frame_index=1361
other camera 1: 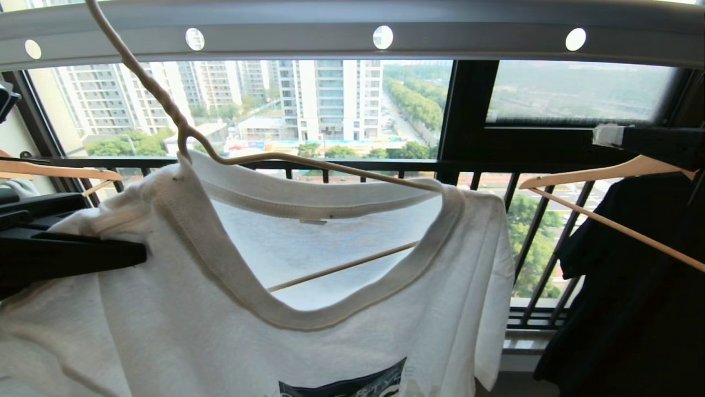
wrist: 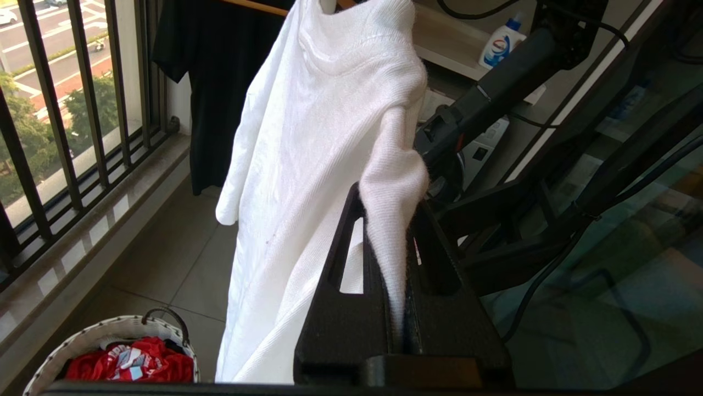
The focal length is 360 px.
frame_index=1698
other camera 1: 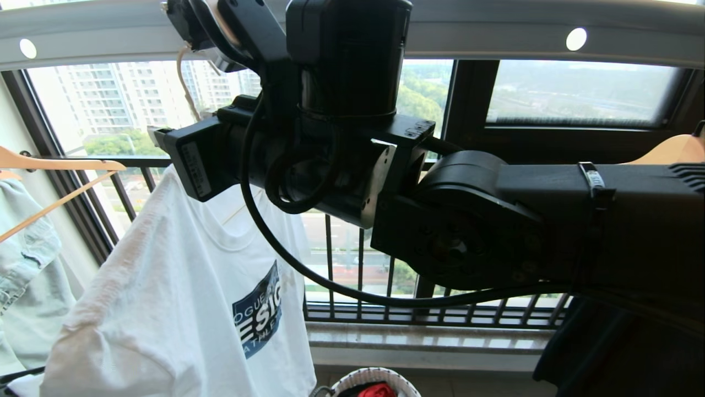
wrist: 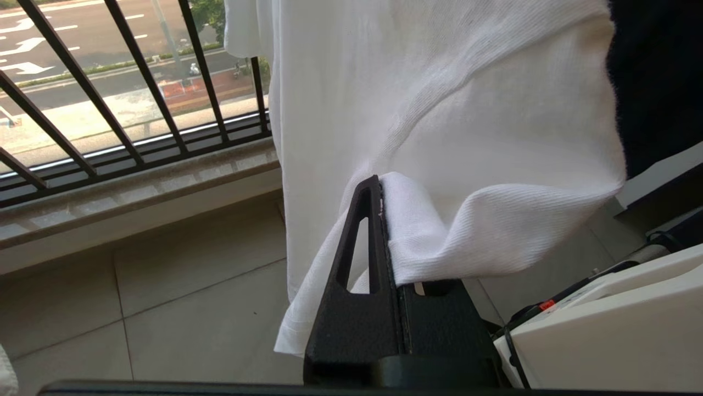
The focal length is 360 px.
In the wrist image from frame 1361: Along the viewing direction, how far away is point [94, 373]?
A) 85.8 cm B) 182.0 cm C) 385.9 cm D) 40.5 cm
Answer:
A)
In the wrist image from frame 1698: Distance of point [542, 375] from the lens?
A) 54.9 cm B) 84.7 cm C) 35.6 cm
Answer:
C)
